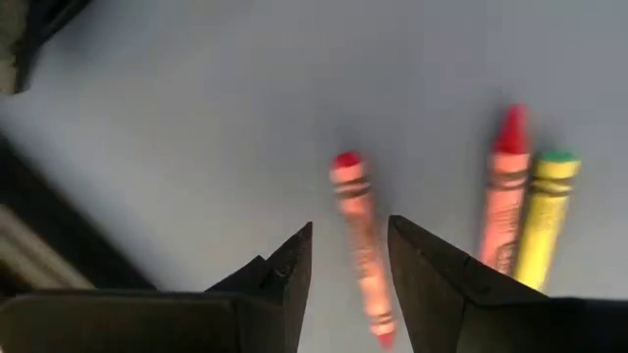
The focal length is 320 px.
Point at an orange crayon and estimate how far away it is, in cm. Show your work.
Pixel: (511, 156)
Endpoints: (489, 186), (523, 190)
Span in pixels = sqrt((523 - 489)^2 + (190 - 186)^2) = 34 px
Physical span ≈ 1.0 cm
Depth = focal length * physical span / span in pixels = 320 * 1.0 / 34 = 9.4 cm
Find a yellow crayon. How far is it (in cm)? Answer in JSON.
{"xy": [559, 163], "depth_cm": 9.2}
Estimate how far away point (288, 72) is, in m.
0.096
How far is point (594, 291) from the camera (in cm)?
11.7
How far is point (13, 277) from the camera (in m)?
0.133
